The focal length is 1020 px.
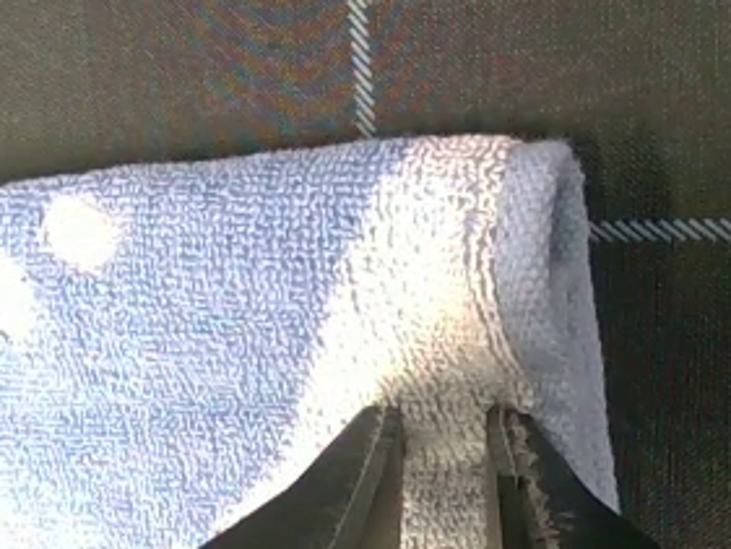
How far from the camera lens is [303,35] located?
0.529ft

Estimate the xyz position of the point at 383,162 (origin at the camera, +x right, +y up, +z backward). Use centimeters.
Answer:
(0.3, 1.5, -14.0)

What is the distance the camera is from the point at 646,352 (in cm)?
14.1

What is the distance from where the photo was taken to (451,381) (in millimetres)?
137

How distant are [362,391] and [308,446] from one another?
0.015 meters

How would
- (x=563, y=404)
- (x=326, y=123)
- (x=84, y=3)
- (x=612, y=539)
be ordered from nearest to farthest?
(x=612, y=539)
(x=563, y=404)
(x=326, y=123)
(x=84, y=3)

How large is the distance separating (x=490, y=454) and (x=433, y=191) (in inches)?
1.38

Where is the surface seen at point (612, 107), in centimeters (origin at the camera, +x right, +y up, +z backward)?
(3.4, 2.3, -13.8)

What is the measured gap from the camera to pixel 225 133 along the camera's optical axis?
0.563 ft

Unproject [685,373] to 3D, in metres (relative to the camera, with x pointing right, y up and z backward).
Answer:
(0.045, -0.014, -0.139)

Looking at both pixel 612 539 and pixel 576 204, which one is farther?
pixel 576 204

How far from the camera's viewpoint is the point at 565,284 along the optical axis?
0.438 ft

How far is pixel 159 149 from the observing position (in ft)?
0.587

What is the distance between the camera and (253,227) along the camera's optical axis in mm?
148

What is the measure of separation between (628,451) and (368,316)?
0.140 ft

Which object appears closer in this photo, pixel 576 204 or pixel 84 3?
pixel 576 204

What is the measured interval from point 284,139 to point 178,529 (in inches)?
2.58

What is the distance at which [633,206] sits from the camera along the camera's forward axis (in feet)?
0.455

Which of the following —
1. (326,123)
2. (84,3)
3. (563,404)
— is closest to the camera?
(563,404)

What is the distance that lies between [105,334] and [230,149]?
0.118ft

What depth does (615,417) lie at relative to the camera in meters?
0.145

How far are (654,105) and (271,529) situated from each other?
0.254 ft

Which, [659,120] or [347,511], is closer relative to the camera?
[347,511]
